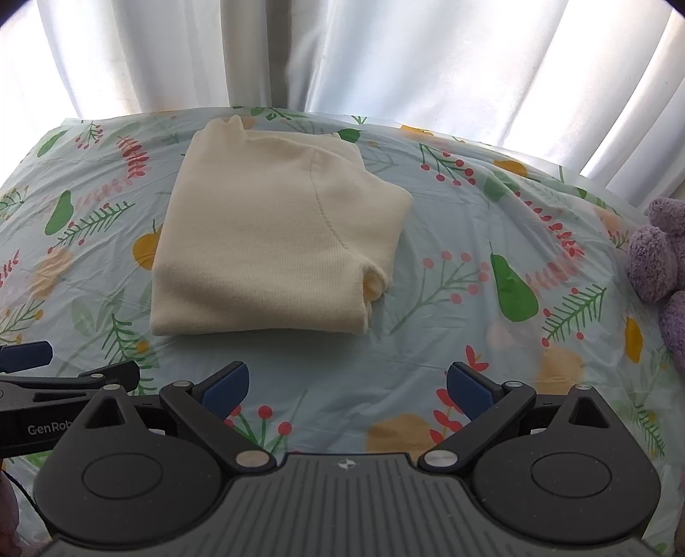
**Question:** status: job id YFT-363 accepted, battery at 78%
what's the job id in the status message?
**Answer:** the job id is YFT-363.

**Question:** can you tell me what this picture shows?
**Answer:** a dark robot gripper with open jaws is over a pale sheet printed with leaves, berries and fruit, with a folded cream piece of clothing on it, white curtains behind and something fluffy and purple-grey at the right edge.

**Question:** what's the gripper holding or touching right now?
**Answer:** it doesn't seem to be holding anything, its jaws are open and empty.

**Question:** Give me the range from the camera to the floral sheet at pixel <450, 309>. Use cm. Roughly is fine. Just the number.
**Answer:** 30

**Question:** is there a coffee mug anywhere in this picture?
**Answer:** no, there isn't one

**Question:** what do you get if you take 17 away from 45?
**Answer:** taking 17 away from 45 leaves 28.

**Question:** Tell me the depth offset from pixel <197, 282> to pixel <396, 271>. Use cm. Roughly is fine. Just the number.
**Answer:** 8

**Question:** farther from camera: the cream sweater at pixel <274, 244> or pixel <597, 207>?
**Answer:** pixel <597, 207>

